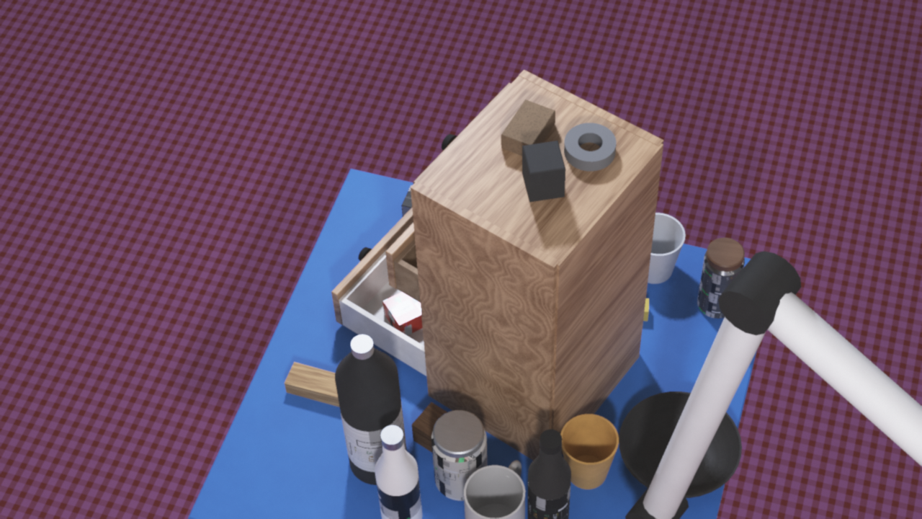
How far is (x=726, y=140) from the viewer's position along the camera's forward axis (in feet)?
12.41

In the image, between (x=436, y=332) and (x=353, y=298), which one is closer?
(x=436, y=332)

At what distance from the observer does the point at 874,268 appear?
11.598 feet

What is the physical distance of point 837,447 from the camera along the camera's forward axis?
325.6 cm

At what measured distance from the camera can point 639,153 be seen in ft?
6.59

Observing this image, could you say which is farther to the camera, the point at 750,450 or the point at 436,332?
the point at 750,450

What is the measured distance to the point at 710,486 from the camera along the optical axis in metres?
2.25

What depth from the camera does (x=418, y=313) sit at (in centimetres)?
241.5

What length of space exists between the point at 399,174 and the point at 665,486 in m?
1.92

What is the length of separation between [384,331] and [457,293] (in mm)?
305

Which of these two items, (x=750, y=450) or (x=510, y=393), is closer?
(x=510, y=393)

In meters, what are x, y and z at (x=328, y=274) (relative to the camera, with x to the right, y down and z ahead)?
(-0.217, 0.025, 2.531)

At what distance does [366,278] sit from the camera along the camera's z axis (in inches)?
95.55

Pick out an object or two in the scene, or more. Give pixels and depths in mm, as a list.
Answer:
- block (312, 383): 2372 mm
- mug (495, 493): 2240 mm

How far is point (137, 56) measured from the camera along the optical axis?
4016 millimetres

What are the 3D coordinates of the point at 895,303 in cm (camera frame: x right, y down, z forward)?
(98.1, 9.8, 347.5)

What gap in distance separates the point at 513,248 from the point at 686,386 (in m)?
0.57

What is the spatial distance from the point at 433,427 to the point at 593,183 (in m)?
0.52
